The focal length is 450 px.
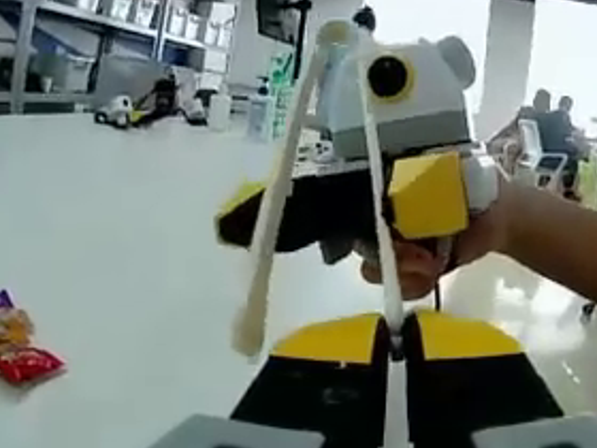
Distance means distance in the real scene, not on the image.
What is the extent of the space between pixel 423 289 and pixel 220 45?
486.9 centimetres

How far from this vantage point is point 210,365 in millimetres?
276

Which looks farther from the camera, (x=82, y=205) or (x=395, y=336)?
(x=82, y=205)

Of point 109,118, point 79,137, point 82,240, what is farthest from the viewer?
point 109,118

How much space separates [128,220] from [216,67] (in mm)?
4508

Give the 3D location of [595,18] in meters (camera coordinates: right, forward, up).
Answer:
(3.732, 4.328, 2.474)

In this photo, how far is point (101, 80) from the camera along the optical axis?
2.637 m

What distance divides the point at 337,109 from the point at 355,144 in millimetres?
22

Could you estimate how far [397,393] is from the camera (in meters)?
0.260

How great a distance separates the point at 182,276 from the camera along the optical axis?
0.398 metres

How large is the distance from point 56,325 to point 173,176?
522 mm

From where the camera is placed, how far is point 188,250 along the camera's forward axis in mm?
460

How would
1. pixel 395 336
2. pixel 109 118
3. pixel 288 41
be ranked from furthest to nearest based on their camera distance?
pixel 288 41 > pixel 109 118 > pixel 395 336

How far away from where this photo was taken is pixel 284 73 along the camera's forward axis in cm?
150.1

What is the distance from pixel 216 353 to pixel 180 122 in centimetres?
140.0

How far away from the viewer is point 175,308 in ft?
1.115

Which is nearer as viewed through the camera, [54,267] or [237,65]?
[54,267]

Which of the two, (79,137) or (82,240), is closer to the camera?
(82,240)

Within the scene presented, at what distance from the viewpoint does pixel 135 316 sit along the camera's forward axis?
0.317 metres

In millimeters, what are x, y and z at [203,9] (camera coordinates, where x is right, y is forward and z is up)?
(-1088, 4325, 2181)

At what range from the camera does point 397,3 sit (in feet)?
15.963

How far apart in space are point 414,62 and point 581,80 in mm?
5703

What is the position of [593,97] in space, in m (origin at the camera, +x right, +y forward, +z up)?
(3.621, 4.521, 1.432)
